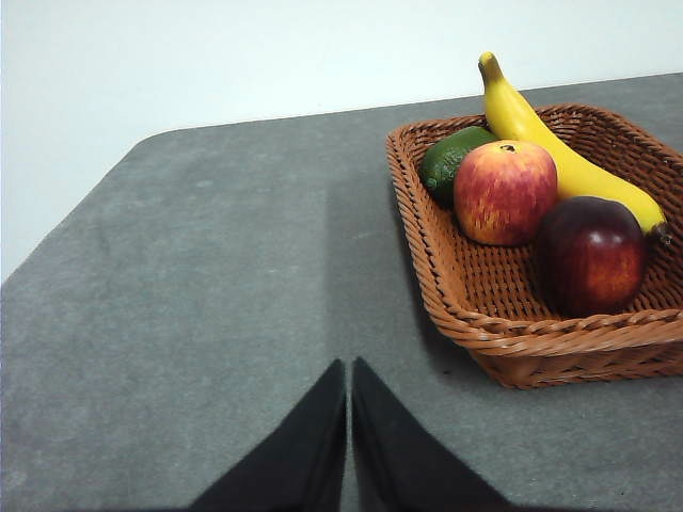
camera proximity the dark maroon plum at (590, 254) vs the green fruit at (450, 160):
the dark maroon plum
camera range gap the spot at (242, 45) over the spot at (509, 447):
0.424 meters
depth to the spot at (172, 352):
0.310 meters
